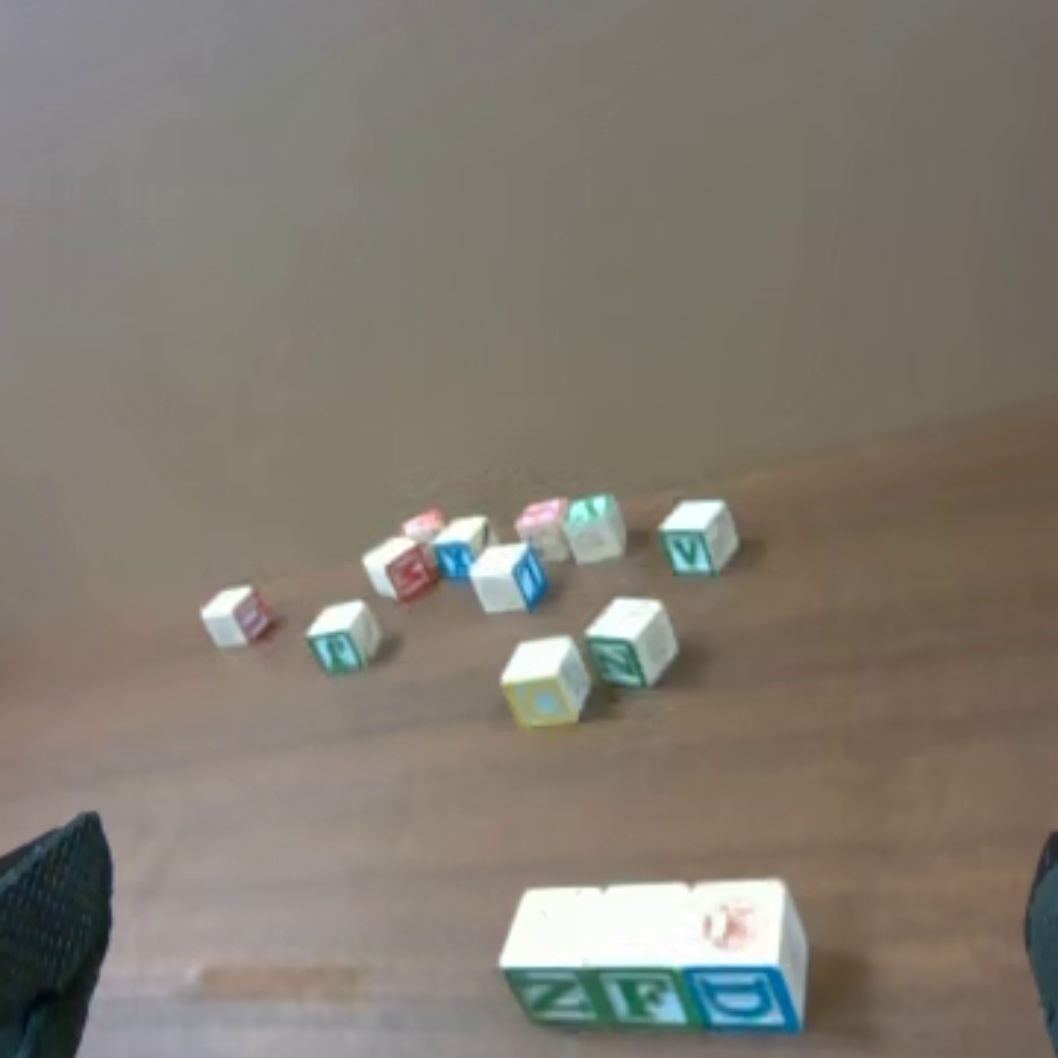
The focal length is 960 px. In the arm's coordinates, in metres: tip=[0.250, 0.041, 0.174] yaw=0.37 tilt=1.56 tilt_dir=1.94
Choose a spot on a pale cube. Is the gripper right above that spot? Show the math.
Pale cube: pixel (542, 677)
Going straight down, the gripper lands: below the picture
Offset right in the picture ≈ -0.074 m
Offset up in the picture ≈ 0.299 m
Picture right, in the arm's axes = (cos(yaw), sin(yaw)) = (cos(0.37), sin(0.37)) = (0.932, 0.362)
Picture up, in the arm's axes = (-sin(yaw), cos(yaw)) = (-0.362, 0.932)
Move = offset right · picture right + offset up · picture up = -0.074 · (0.932, 0.362) + 0.299 · (-0.362, 0.932) = (-0.177, 0.252) m
Goal = tip + move = (0.250, 0.041) + (-0.177, 0.252) = (0.073, 0.293) m
Distance to move = √((-0.177)² + 0.252²) = 0.308 m
Lined up (within 0.02 m)? 0.308 ≥ 0.02, so no
